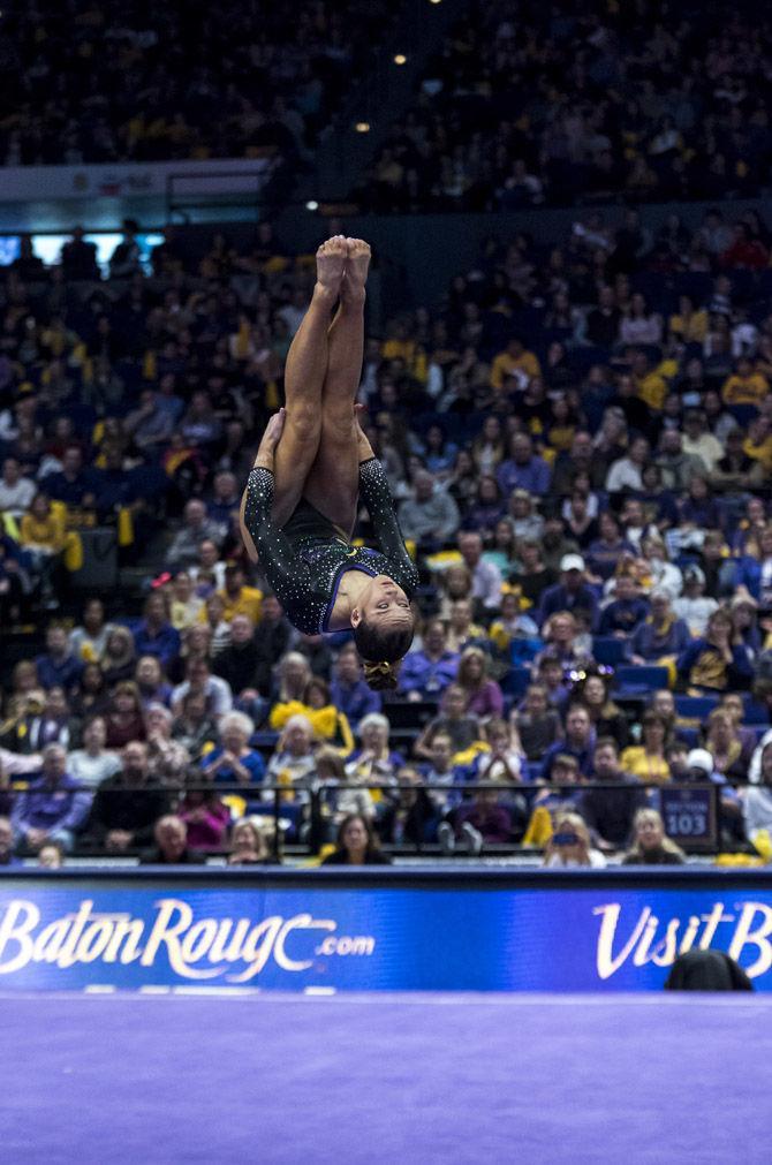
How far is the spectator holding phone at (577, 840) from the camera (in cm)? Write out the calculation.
Edge pixels: (543, 862), (606, 862)
True size parallel to the image plane ≈ 31.6 cm
Apparent size = 606 - 543 = 63 px
Focal length ≈ 1630 px
Distance from the camera = focal length · true size / apparent size = 1630 · 31.6 / 63 = 817.6 cm
